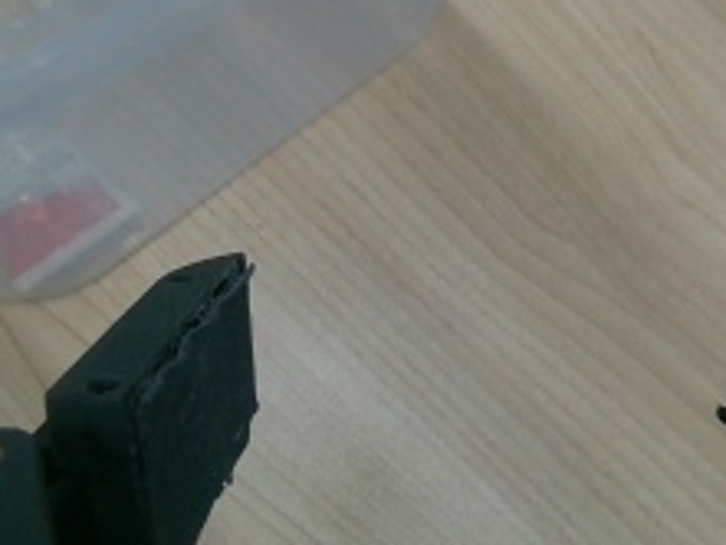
Question: The spot at (592, 523) or the spot at (704, 126): which one is nearer the camera?
[a] the spot at (592, 523) [b] the spot at (704, 126)
Answer: a

Question: What's the distance to the spot at (64, 195) from the camera position?
[a] 303 millimetres [b] 180 millimetres [c] 855 millimetres [d] 509 millimetres
Answer: b

Question: Length of the straight line joining the spot at (592, 523) and the spot at (704, 126)?
[a] 155 millimetres [b] 302 millimetres
Answer: a

Question: how far the spot at (231, 369) from the spot at (563, 37)
[a] 314 millimetres [b] 142 millimetres [c] 211 millimetres
Answer: c

